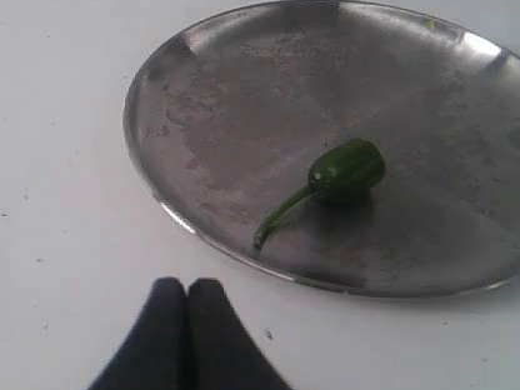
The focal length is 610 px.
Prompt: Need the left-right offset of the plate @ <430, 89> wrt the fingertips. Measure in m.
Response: Just about 0.156 m to the right.

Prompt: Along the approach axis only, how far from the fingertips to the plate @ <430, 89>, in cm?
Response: 27.6 cm.

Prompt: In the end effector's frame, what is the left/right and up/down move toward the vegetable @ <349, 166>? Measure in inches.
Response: The gripper should go 3.3 in to the right and 1.5 in down.

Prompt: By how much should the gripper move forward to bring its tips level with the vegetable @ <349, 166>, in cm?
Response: The vegetable @ <349, 166> is 18.6 cm ahead.

